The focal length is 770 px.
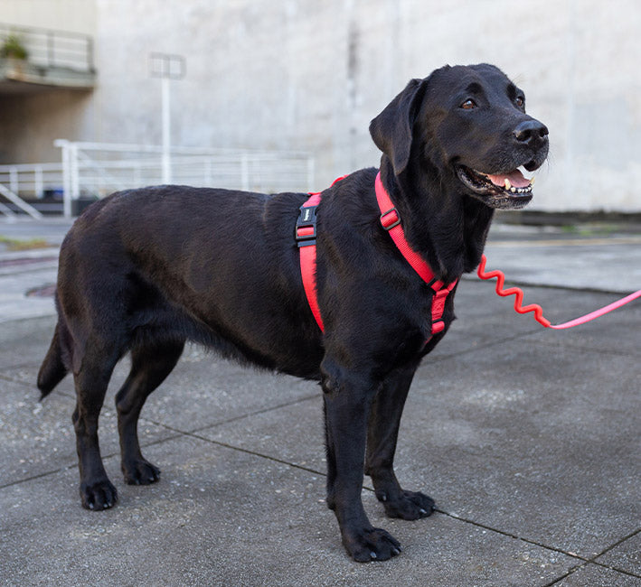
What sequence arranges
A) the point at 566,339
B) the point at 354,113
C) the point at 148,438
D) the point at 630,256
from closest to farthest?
the point at 148,438 → the point at 566,339 → the point at 630,256 → the point at 354,113

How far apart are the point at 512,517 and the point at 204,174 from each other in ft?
70.6

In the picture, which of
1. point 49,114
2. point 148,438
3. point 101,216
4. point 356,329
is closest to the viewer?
point 356,329

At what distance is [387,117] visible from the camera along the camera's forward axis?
265 centimetres

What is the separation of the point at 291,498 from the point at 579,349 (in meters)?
2.95

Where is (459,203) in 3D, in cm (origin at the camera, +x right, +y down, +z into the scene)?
(47, -30, 259)

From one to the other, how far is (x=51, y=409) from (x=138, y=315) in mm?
1428

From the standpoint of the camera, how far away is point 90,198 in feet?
74.5

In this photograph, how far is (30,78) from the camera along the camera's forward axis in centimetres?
2592

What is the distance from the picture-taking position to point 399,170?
2.53 m

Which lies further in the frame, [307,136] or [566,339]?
[307,136]

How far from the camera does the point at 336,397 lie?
260 centimetres

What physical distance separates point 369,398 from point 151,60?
80.7 ft

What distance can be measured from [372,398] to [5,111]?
105 feet

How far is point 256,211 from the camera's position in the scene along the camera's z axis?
294 cm

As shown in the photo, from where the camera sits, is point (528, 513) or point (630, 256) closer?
point (528, 513)

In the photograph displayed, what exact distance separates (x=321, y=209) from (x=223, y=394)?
1.93m

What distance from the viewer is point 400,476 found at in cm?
324

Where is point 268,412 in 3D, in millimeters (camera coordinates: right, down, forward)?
(-278, 631, 4086)

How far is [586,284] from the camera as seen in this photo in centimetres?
762

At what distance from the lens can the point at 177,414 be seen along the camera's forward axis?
4.09 m

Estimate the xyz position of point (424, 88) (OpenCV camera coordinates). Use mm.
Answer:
(359, -711, 2662)

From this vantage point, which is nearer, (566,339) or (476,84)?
(476,84)
